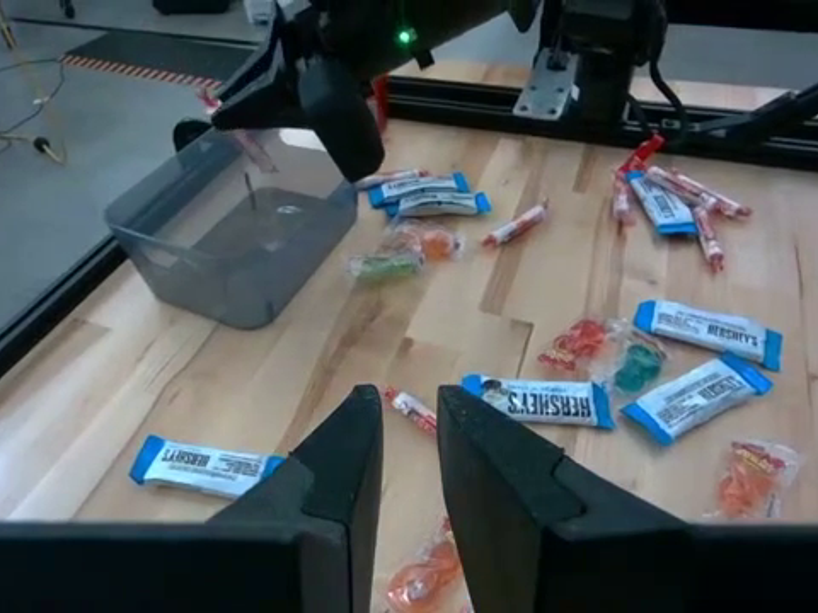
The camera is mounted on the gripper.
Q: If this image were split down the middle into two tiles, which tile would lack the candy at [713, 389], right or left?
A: left
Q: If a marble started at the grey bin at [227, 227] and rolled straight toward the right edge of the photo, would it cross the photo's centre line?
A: yes
